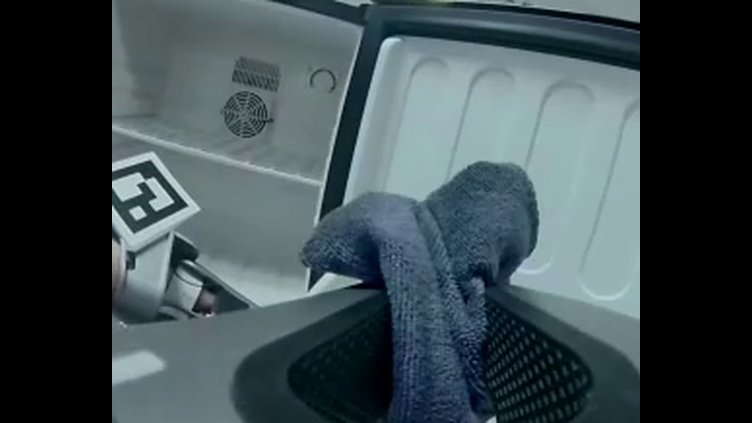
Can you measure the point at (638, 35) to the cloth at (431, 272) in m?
0.203

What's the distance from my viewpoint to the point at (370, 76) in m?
0.256

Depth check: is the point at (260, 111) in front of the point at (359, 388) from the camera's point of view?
No

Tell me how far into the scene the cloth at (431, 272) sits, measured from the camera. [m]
0.100

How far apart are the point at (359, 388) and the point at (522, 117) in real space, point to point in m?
0.196

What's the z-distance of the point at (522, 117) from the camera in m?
0.191

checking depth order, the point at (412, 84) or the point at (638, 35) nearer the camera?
point at (638, 35)

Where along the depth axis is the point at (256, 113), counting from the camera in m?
0.512

